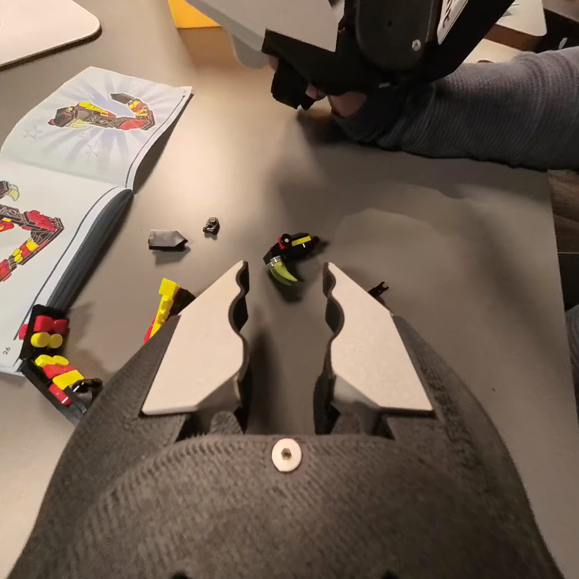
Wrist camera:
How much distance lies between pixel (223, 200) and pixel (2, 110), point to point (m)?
0.203m

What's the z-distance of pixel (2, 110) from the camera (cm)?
20.3cm

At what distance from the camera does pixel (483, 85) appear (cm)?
19.8cm

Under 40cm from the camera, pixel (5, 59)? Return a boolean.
true

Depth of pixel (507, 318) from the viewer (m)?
0.179m

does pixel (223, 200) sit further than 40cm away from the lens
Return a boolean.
false

